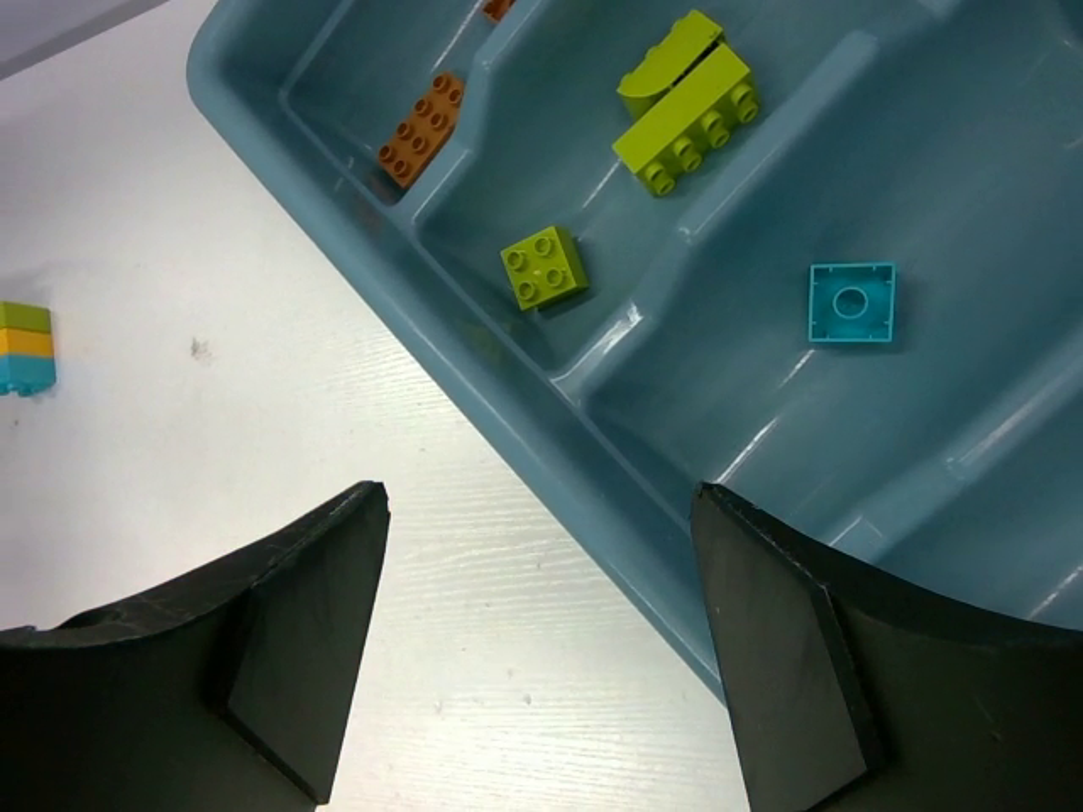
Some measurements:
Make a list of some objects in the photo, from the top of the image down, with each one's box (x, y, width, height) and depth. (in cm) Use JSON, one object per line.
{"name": "blue-gray plastic tray", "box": [190, 0, 893, 689], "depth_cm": 27.5}
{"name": "lime green toy block", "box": [618, 10, 106, 110], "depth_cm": 28.8}
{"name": "multicolored toy block stack", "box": [613, 10, 147, 186], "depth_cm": 28.8}
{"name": "lime green toy block", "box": [613, 44, 147, 152], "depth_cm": 28.6}
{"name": "brown toy block", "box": [377, 73, 87, 116], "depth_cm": 35.9}
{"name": "lime green toy block", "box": [501, 227, 88, 83], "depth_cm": 31.9}
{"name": "teal toy block", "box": [809, 262, 88, 81], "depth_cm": 27.8}

